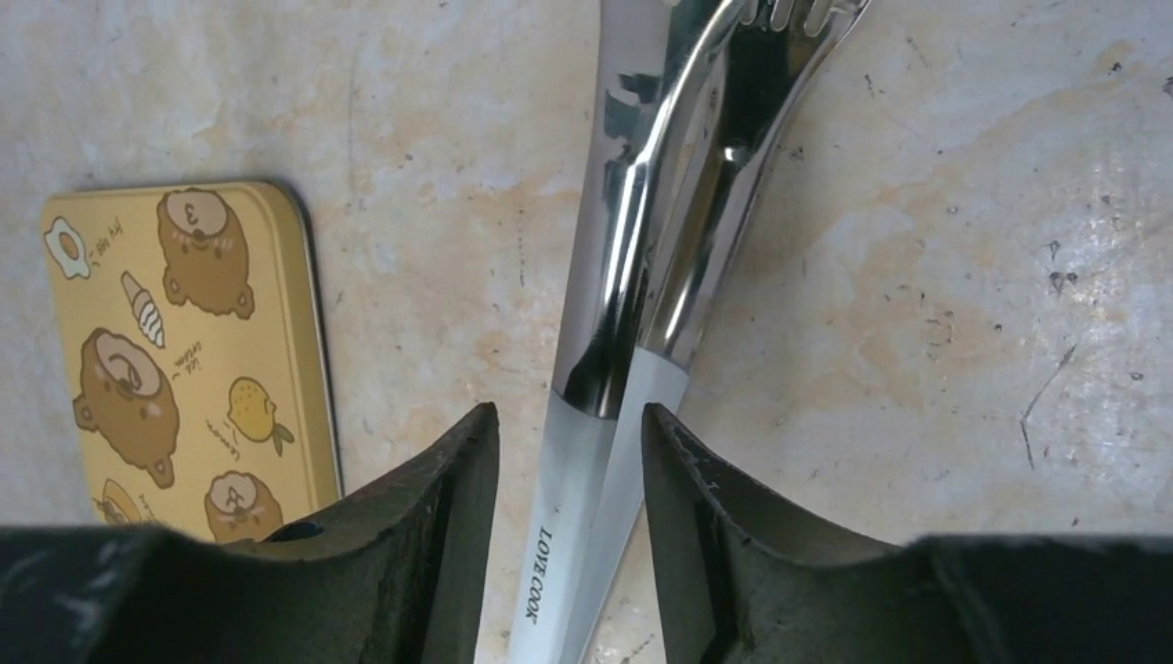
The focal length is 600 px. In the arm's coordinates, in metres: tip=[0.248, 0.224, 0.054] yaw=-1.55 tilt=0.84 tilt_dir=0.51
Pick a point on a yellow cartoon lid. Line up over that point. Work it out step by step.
Yellow cartoon lid: at (181, 270)
Going straight down, the gripper lands at: (589, 408)
Offset right in the picture ≈ -0.200 m
Offset up in the picture ≈ 0.031 m
Picture right, in the arm's axes = (cos(yaw), sin(yaw)) = (cos(-1.55), sin(-1.55)) = (0.021, -1.000)
Picture up, in the arm's axes = (-sin(yaw), cos(yaw)) = (1.000, 0.021)
Move = offset right * picture right + offset up * picture up = -0.200 * (0.021, -1.000) + 0.031 * (1.000, 0.021) = (0.027, 0.201) m
New position = tip + move = (0.248, 0.224) + (0.027, 0.201) = (0.275, 0.425) m
Length of the move = sqrt(0.027^2 + 0.201^2) = 0.203 m
Lined up already (within 0.02 m)? 0.203 >= 0.02, so no
